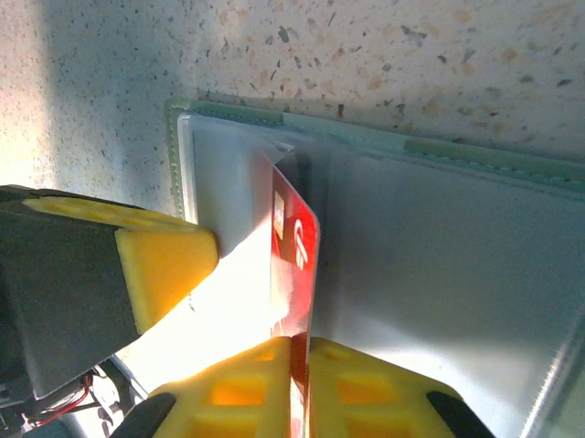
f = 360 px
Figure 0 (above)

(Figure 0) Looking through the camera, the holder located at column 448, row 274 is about 0.093 meters away.
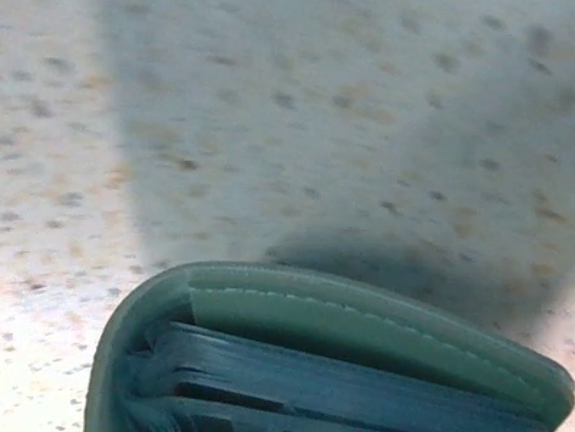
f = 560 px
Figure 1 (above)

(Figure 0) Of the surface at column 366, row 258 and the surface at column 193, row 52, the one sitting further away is the surface at column 193, row 52.
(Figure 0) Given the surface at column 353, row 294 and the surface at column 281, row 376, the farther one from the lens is the surface at column 353, row 294.
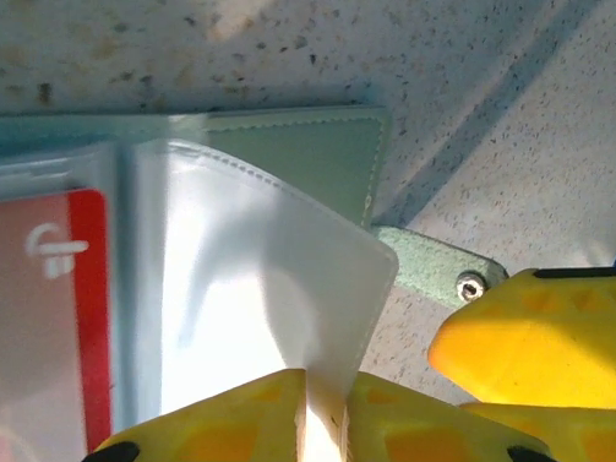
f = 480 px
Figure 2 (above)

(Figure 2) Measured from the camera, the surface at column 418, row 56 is 0.140 meters away.
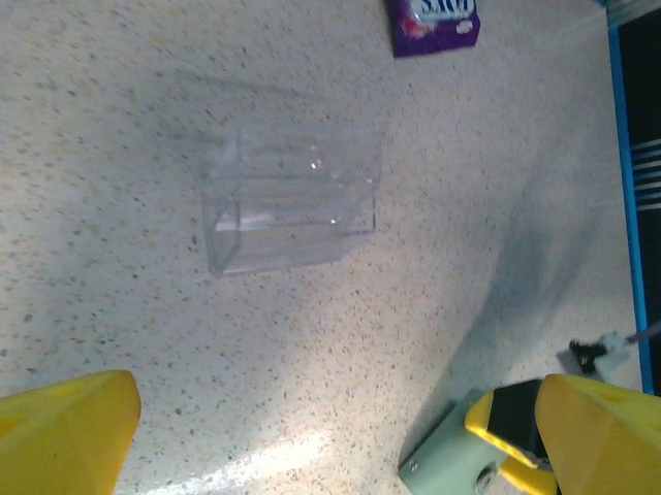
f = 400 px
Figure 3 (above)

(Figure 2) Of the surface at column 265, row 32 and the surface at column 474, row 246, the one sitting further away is the surface at column 474, row 246.
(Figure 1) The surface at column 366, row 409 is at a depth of 0.077 meters.
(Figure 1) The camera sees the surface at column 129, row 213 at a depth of 0.110 meters.
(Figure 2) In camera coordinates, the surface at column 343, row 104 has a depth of 0.128 meters.
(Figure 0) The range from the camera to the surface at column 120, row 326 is 0.110 meters.
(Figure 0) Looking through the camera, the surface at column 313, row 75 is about 0.103 meters away.
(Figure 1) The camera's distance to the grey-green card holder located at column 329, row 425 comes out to 0.077 meters.
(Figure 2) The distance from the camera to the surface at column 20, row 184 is 0.072 meters.
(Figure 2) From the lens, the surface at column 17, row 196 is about 0.072 meters away.
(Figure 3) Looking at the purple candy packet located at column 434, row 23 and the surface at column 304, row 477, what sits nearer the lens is the surface at column 304, row 477.
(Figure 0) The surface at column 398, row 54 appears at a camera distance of 0.086 meters.
